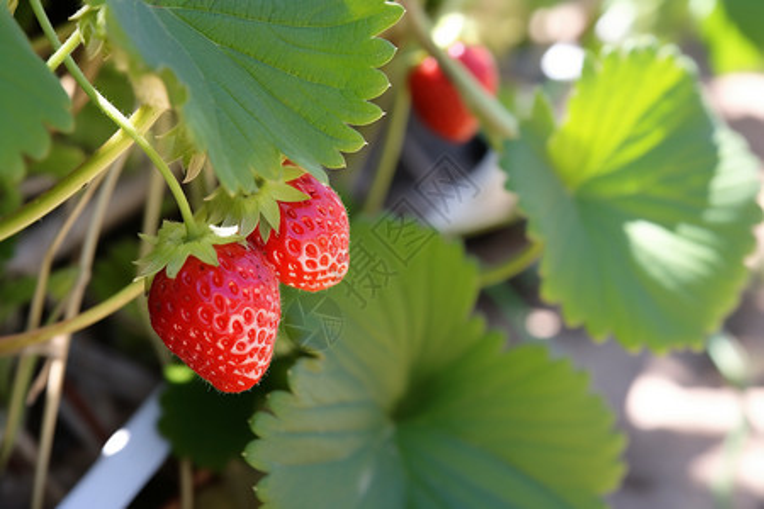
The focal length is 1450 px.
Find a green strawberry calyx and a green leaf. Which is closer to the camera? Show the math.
Green strawberry calyx: at (255, 204), depth ≈ 29.0 cm
Green leaf: at (639, 202), depth ≈ 42.1 cm
Comparison: 29.0 < 42.1
Closer: green strawberry calyx
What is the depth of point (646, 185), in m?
0.422
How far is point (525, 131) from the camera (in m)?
0.414
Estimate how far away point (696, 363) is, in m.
0.541
